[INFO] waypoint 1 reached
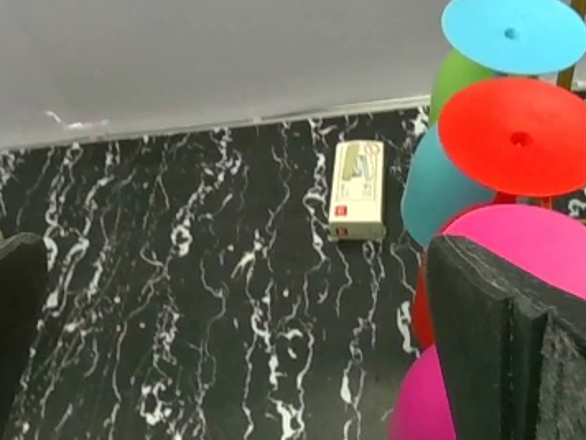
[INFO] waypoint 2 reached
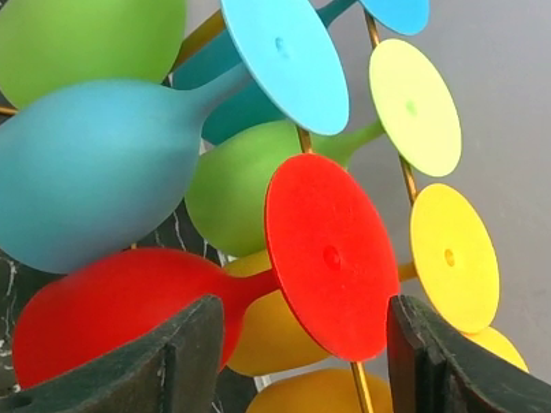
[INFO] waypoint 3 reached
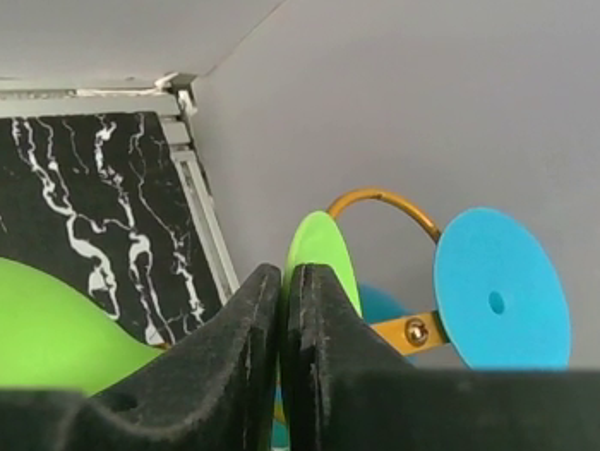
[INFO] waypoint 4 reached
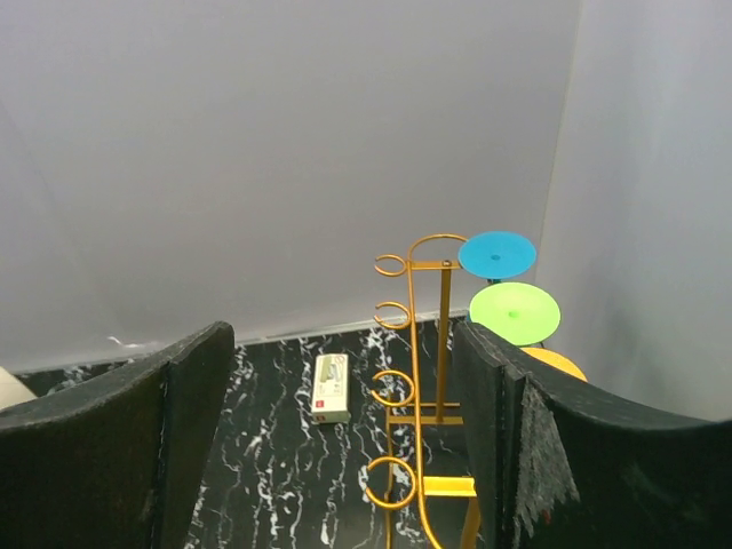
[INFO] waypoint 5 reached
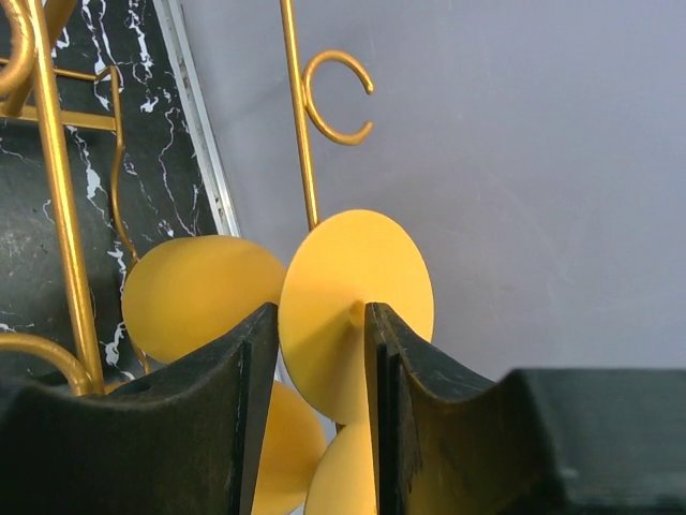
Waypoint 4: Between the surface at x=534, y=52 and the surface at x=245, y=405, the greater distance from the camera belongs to the surface at x=245, y=405.
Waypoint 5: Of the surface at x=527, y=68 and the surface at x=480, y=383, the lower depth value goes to the surface at x=480, y=383.
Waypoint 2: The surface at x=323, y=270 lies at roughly 17.7 cm from the camera.
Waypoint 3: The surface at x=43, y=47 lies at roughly 52.5 cm from the camera.
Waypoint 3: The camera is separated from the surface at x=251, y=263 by 63.4 cm.
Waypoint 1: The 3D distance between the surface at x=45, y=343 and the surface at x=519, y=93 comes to 56.8 cm.
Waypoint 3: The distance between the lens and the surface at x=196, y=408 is 6.8 cm.
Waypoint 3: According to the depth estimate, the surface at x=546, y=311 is 27.3 cm from the camera.
